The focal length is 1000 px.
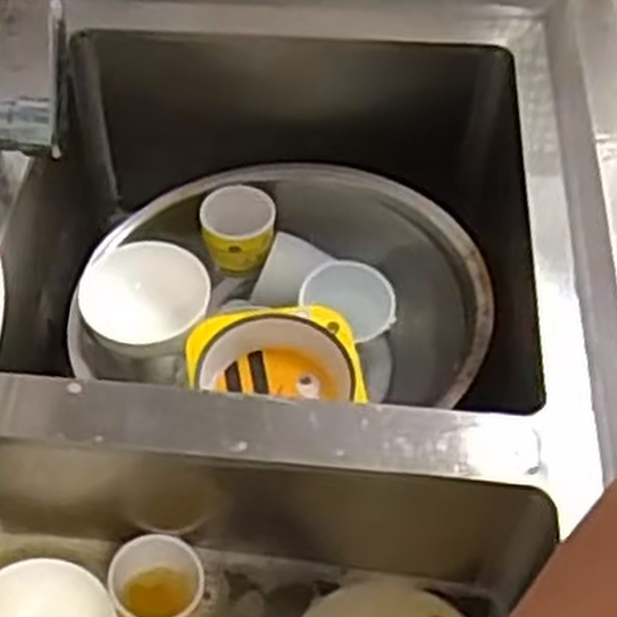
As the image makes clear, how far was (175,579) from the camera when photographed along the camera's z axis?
2.486 ft

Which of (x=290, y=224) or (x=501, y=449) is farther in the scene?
(x=290, y=224)

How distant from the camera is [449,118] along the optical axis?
1.001 meters

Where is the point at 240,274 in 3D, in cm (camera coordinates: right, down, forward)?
(-6.7, -3.1, 94.6)

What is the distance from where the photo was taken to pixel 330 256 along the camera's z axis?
94.0 cm

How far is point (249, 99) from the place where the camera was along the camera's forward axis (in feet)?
3.248

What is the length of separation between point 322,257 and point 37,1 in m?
0.363

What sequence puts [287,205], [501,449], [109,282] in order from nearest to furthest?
[501,449] < [109,282] < [287,205]

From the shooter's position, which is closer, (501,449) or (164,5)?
(501,449)

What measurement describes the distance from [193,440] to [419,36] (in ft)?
1.541

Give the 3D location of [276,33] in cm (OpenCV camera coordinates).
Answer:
(-3.3, -24.9, 92.7)

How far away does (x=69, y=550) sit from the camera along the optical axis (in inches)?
29.48

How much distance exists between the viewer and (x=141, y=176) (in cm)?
106.9

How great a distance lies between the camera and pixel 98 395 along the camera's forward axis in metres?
0.654

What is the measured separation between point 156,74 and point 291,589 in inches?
20.01

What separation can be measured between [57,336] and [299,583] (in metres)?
0.347

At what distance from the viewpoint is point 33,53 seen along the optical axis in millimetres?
895

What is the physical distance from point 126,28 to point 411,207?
1.019 feet

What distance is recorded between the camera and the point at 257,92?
3.226 ft

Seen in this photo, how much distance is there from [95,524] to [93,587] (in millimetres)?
48

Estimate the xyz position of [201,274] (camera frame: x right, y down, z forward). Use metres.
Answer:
(-0.098, -0.030, 0.904)

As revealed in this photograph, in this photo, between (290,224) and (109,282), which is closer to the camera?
(109,282)

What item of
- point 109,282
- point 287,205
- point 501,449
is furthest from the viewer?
point 287,205
